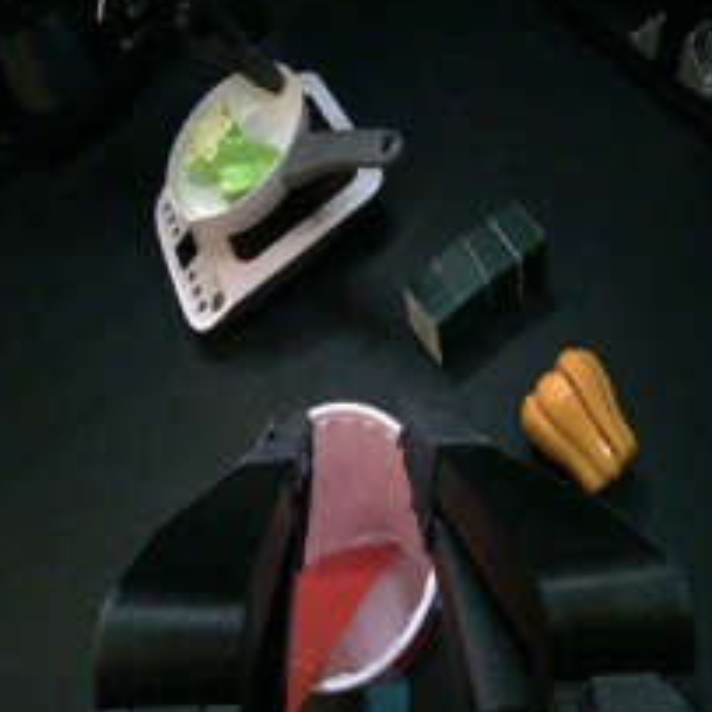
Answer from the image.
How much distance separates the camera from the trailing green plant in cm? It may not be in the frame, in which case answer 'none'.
none
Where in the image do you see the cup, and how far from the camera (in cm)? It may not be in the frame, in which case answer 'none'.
363,489, 30.1 centimetres
